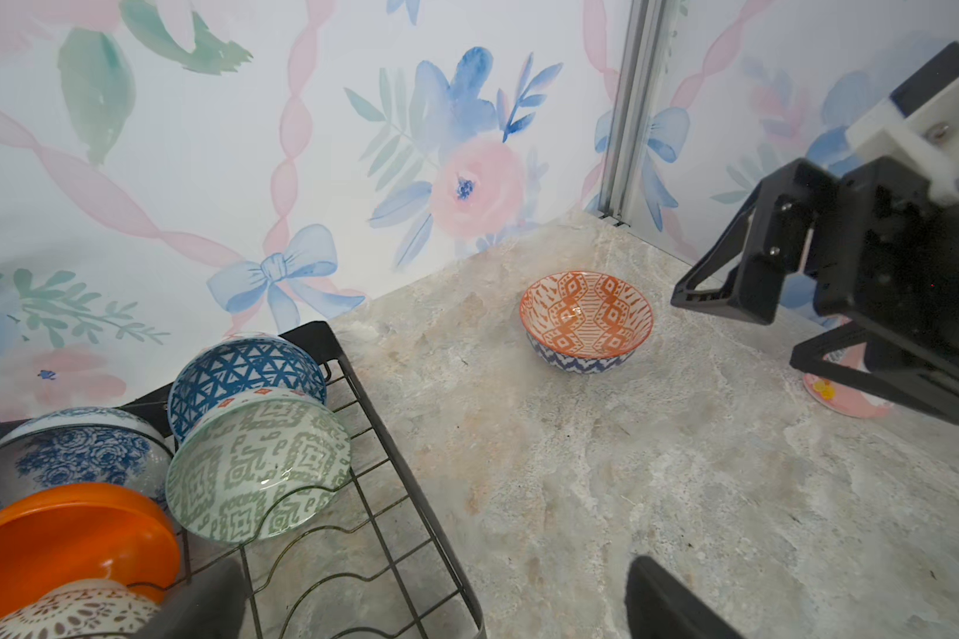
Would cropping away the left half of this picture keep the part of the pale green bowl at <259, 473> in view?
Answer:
No
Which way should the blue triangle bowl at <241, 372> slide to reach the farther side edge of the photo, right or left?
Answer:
Right
